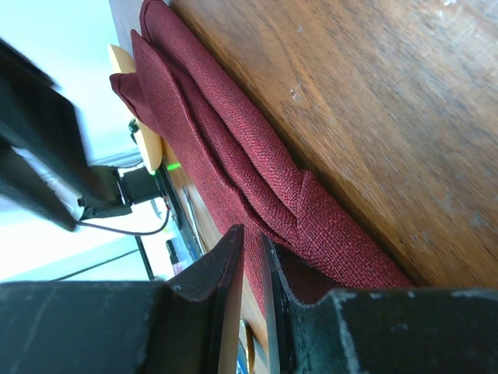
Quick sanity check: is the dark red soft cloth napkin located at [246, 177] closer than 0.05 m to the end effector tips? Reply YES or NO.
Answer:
YES
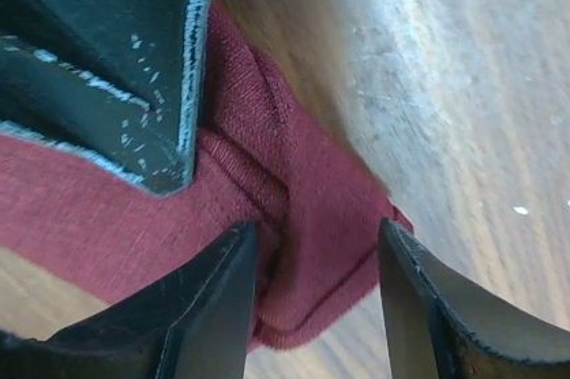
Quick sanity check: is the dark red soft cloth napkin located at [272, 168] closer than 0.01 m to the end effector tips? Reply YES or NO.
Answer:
NO
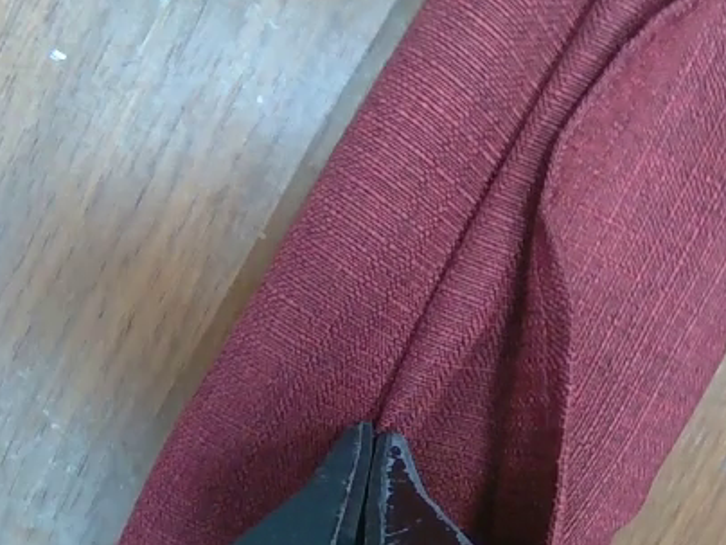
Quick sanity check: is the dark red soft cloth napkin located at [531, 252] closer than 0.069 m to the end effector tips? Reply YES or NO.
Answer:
YES
